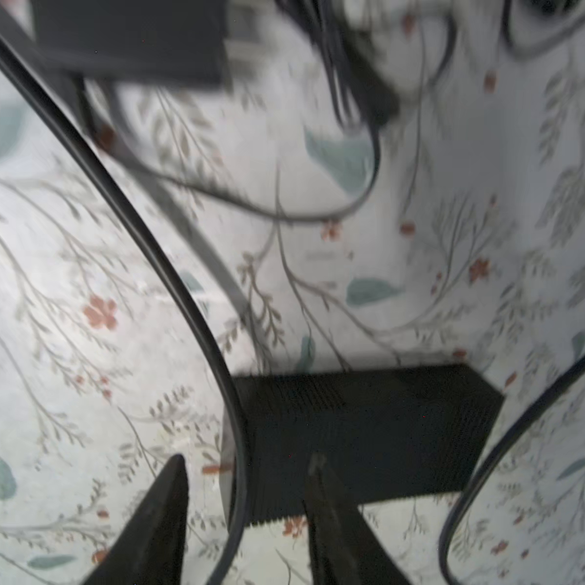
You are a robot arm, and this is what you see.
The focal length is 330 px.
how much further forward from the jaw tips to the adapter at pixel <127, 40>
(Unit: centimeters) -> 4.0 centimeters
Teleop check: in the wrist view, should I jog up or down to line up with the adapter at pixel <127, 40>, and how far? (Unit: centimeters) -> up by 10.2 centimeters
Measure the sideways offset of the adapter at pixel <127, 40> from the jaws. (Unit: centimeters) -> left by 3.0 centimeters
